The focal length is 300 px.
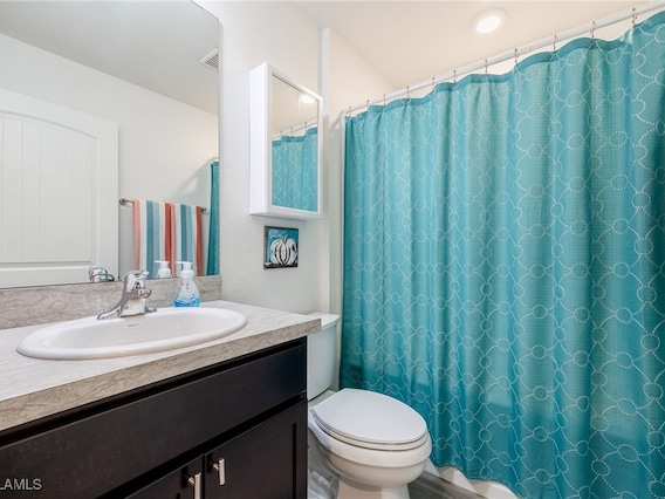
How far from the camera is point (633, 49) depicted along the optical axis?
1.03 m

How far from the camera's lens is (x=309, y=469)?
1396 mm

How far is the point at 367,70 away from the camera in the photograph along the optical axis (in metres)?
2.01

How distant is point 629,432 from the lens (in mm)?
1041

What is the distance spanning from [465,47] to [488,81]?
79cm

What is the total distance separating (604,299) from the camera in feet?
3.57

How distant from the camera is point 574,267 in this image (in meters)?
1.10

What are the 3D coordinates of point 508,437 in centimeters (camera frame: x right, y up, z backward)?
(73, -78, -125)

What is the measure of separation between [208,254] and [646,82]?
1647 millimetres

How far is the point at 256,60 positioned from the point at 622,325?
179 centimetres

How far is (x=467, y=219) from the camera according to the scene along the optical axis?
52.3 inches

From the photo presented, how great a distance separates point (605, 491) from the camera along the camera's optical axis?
1.08 m

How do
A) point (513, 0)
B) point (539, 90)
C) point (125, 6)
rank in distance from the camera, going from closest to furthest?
point (125, 6), point (539, 90), point (513, 0)

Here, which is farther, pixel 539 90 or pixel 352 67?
pixel 352 67

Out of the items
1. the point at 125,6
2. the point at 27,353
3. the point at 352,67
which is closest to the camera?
the point at 27,353

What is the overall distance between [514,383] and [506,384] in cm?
4

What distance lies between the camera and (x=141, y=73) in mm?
1036

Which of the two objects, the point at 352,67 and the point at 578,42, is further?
the point at 352,67

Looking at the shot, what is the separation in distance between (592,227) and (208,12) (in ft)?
5.48

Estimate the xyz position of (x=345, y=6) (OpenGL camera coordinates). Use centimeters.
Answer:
(7, 124, -154)

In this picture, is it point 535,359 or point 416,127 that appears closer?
point 535,359

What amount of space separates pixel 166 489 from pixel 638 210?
5.01 ft

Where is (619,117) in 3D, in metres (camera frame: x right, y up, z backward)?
(1.02, 0.47, -1.06)
